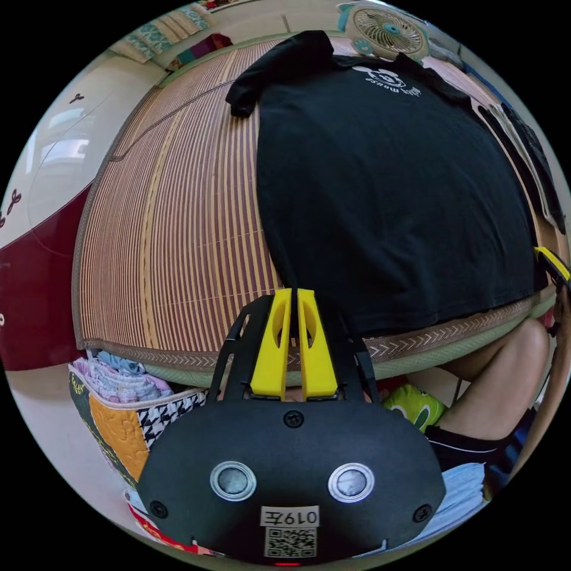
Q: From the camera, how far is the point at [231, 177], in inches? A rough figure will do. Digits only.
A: 7
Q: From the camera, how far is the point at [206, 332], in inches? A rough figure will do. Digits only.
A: 8
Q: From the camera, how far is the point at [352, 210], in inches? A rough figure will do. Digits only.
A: 6
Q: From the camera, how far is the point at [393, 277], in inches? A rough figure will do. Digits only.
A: 6
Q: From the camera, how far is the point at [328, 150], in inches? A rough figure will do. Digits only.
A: 6
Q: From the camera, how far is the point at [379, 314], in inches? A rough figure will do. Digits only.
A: 6
